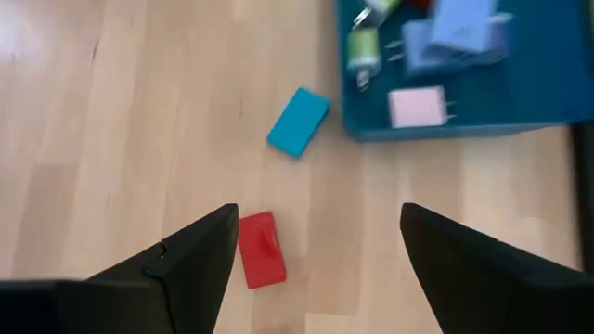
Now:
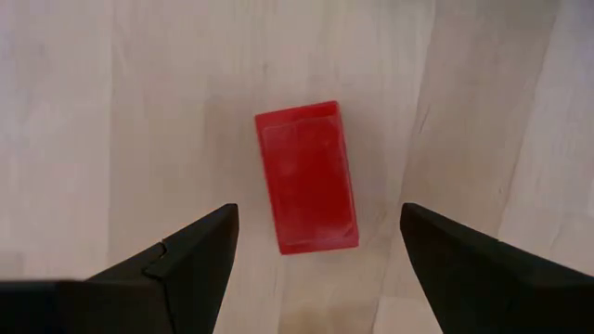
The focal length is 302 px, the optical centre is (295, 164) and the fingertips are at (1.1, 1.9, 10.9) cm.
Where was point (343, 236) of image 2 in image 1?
[278, 274]
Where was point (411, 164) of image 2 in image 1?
[310, 239]
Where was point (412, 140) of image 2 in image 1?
[309, 228]
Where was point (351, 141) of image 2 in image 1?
[280, 229]
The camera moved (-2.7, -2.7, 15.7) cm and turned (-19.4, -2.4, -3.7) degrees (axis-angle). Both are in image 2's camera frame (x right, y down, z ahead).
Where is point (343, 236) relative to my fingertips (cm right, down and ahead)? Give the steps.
In image 1: (278, 274)
Lens distortion: small
Without the rotation = (278, 274) rotated by (19.4, 2.4, 3.7) degrees = (288, 166)
Parallax in y = 166 - 236 = -70 px
Pixels from centre = 166 - 164 = 2 px
Depth = (focal length * move down - pixels from centre * move ahead) / parallax = (302 * (-2.7) - 2 * 15.7) / (-70) = (-815.4 - 31.4) / (-70) = -846.8 / (-70) = 12.1 cm
Right of the camera = (x - centre x) * depth / focal length = (343 - 295) * 12.1 / 302 = 1.9 cm
Down from the camera = (y - centre y) * depth / focal length = (236 - 164) * 12.1 / 302 = 2.9 cm
Offset = (right, down, depth) - fingertips = (1.9, 2.9, 12.1) - (1.1, 1.9, 10.9) = (0.8, 1.0, 1.2) cm
Would closing now pinch that exact spot? maybe
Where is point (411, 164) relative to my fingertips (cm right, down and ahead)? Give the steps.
In image 1: (310, 239)
Lens distortion: small
Without the rotation = (310, 239) rotated by (19.4, 2.4, 3.7) degrees = (321, 136)
Parallax in x = 321 - 411 = -90 px
Pixels from centre = 321 - 295 = 26 px
Depth = (focal length * move right - pixels from centre * move ahead) / parallax = (302 * (-2.7) - 26 * 15.7) / (-90) = (-815.4 - 408.2) / (-90) = -1223.6 / (-90) = 13.6 cm
Right of the camera = (x - centre x) * depth / focal length = (411 - 295) * 13.6 / 302 = 5.2 cm
Down from the camera = (y - centre y) * depth / focal length = (164 - 164) * 13.6 / 302 = 0.0 cm
Offset = (right, down, depth) - fingertips = (5.2, 0.0, 13.6) - (1.1, 1.9, 10.9) = (4.1, -1.9, 2.7) cm
Would closing now pinch that exact spot? no
